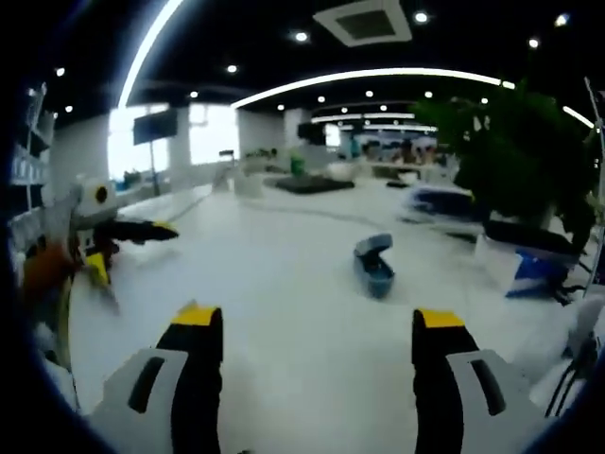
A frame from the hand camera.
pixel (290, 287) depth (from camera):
0.20 m
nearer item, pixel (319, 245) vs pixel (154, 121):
pixel (319, 245)
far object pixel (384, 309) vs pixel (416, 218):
pixel (416, 218)
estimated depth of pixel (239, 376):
0.10 m
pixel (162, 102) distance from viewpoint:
2.87 m
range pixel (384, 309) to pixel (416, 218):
0.27 m
